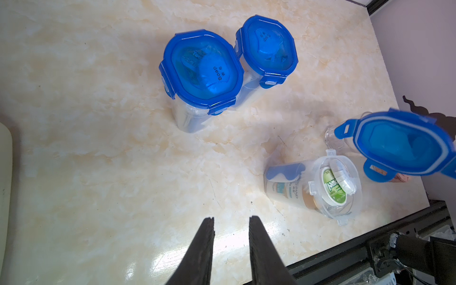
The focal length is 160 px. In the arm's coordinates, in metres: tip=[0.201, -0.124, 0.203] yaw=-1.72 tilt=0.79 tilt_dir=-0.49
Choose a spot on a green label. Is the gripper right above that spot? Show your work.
Green label: pixel (338, 195)
Spot straight below the gripper: (194, 198)
Gap right in the picture ~ 0.158 m
Gap up in the picture ~ 0.009 m
Picture right, in the arm's axes = (cos(yaw), sin(yaw)) = (cos(-1.72), sin(-1.72)) = (-0.149, -0.989)
Picture up, in the arm's axes = (-sin(yaw), cos(yaw)) = (0.989, -0.149)
Move = gap right * picture right + gap up * picture up = 0.158 * (-0.149, -0.989) + 0.009 * (0.989, -0.149) = (-0.015, -0.158) m
Goal = tip + move = (0.201, -0.124) + (-0.015, -0.158) = (0.186, -0.282) m
Length of the move = sqrt((-0.015)**2 + (-0.158)**2) = 0.159 m
Lined up (within 0.02 m)? 0.159 >= 0.02, so no
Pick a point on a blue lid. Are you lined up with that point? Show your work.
Blue lid: pixel (200, 67)
Spot straight below the gripper: (194, 198)
Gap right in the picture ~ -0.018 m, after correcting for the viewing angle (in raw pixels, the point is right of the landing spot)
Gap up in the picture ~ 0.131 m
Picture right, in the arm's axes = (cos(yaw), sin(yaw)) = (cos(-1.72), sin(-1.72)) = (-0.149, -0.989)
Picture up, in the arm's axes = (-sin(yaw), cos(yaw)) = (0.989, -0.149)
Move = gap right * picture right + gap up * picture up = -0.018 * (-0.149, -0.989) + 0.131 * (0.989, -0.149) = (0.132, -0.002) m
Goal = tip + move = (0.201, -0.124) + (0.132, -0.002) = (0.333, -0.126) m
Length of the move = sqrt(0.132**2 + (-0.002)**2) = 0.132 m
Lined up (within 0.02 m)? 0.132 >= 0.02, so no
